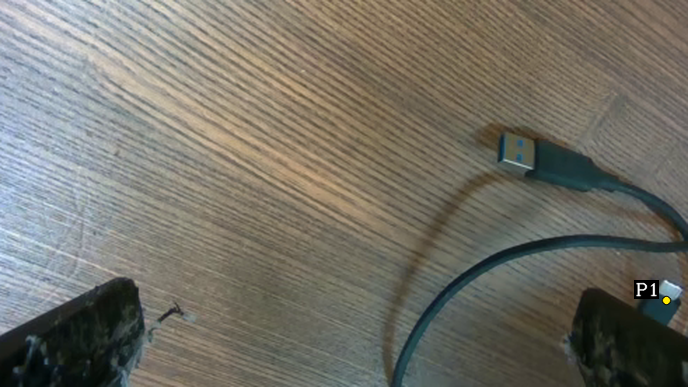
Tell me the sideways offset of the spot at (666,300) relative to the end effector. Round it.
14 cm to the right
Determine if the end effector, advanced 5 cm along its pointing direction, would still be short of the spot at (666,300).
yes
